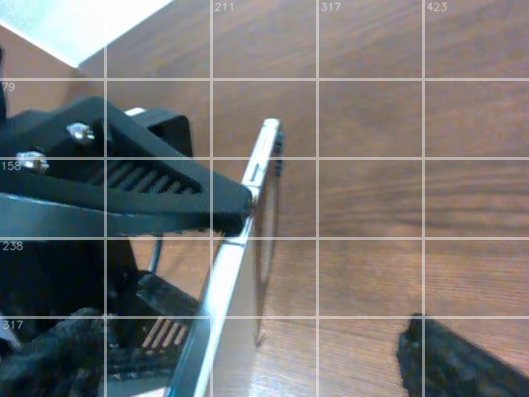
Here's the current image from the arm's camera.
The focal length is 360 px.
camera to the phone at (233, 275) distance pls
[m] approximately 0.092 meters
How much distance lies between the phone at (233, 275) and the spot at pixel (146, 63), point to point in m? approximately 0.585 meters
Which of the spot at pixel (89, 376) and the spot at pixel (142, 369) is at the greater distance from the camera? the spot at pixel (142, 369)
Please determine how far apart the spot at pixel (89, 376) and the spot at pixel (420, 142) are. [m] approximately 0.237 meters
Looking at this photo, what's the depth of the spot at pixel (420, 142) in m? approximately 0.249 meters
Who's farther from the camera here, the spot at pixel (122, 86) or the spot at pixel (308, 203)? the spot at pixel (122, 86)
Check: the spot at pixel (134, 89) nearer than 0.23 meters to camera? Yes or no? no
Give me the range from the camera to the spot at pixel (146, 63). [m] approximately 0.589 meters
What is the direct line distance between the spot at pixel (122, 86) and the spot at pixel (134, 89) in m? approximately 0.052 meters
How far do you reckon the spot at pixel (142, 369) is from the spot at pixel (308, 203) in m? approximately 0.181 meters
